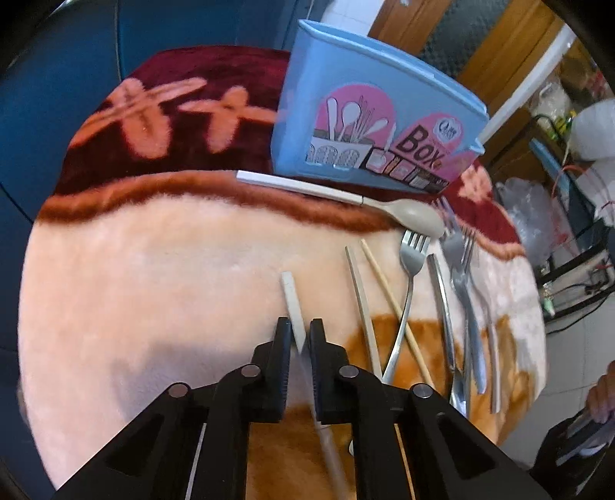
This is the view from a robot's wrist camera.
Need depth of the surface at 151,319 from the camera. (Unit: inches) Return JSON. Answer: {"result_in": 4.1}
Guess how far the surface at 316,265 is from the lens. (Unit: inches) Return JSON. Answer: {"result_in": 5.6}
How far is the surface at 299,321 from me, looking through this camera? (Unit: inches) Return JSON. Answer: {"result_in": 4.9}
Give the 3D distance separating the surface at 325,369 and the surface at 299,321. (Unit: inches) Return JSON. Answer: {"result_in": 1.7}
